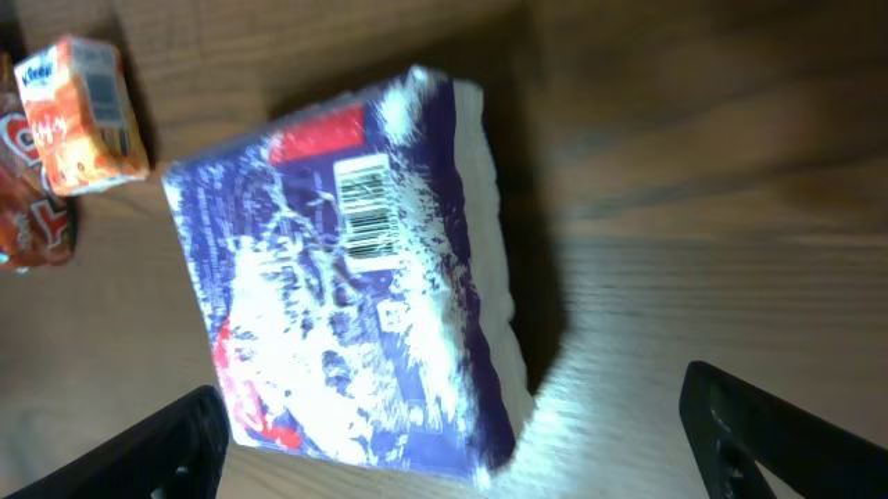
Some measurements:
Which way to the small orange packet at (70,76) from the tool tip, left or right? Use a full sentence.
Answer: In the photo, the small orange packet at (70,76) is found to the left of the gripper.
Which way, up or down in its own camera frame, should the end effector shift to point directly at the small orange packet at (70,76)? Use a full sentence.
Answer: For pointing at the small orange packet at (70,76), the required shift in the wrist image is up.
how far do the fingers have to go forward to get to the small orange packet at (70,76)
Use centimetres. Use a full sentence.
Answer: The fingertips would come level with the small orange packet at (70,76) after a forward move of 17.1 centimeters.
